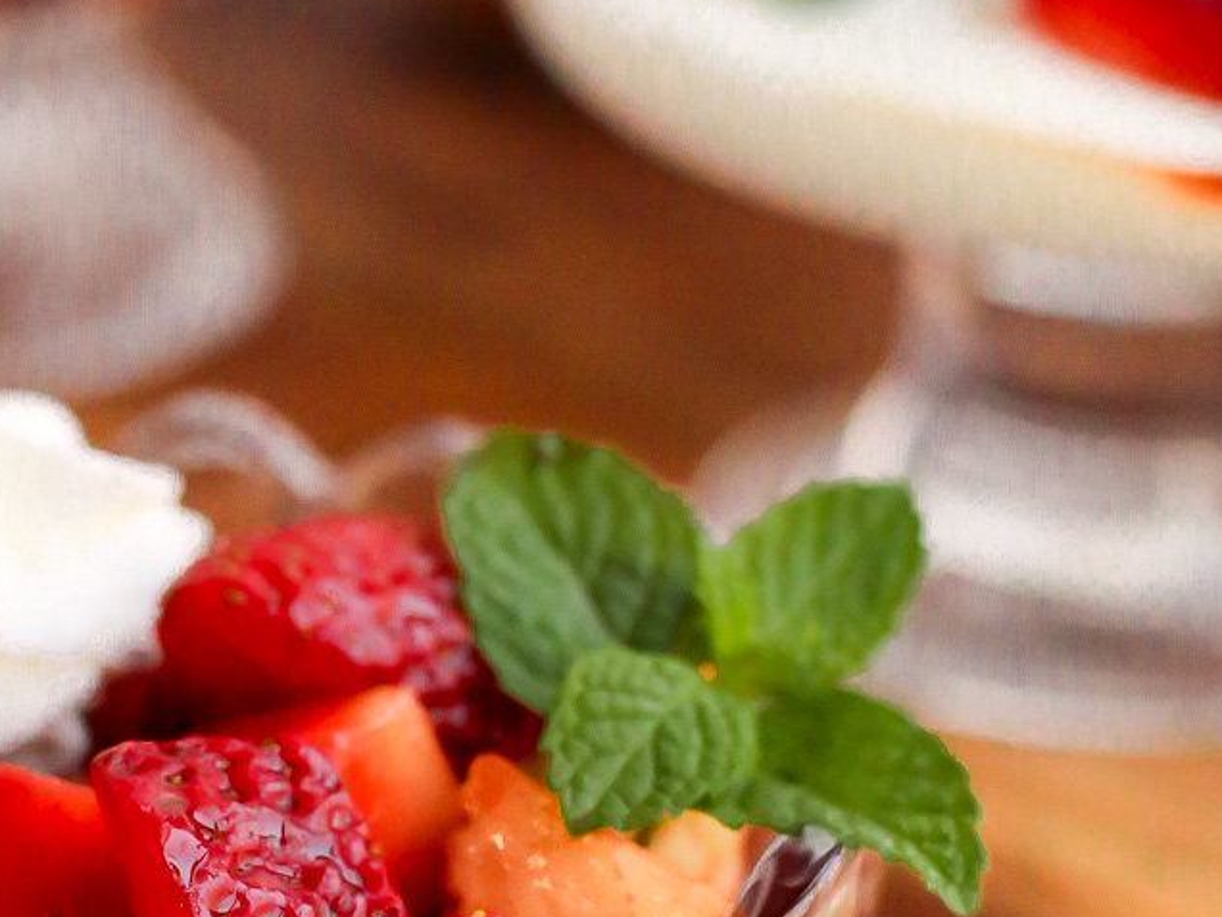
Q: What's the camera depth reading for the peach chunk at <583, 875>? Reply in plain English.
A: The distance between the lens and the peach chunk at <583, 875> is 38.2 cm.
